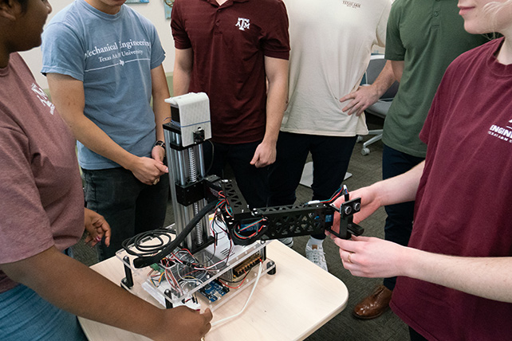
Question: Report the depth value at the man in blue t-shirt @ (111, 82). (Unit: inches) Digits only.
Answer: 54.9

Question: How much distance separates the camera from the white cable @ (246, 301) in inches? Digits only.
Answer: 40.0

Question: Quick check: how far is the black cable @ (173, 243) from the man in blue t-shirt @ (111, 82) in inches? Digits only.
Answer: 25.5

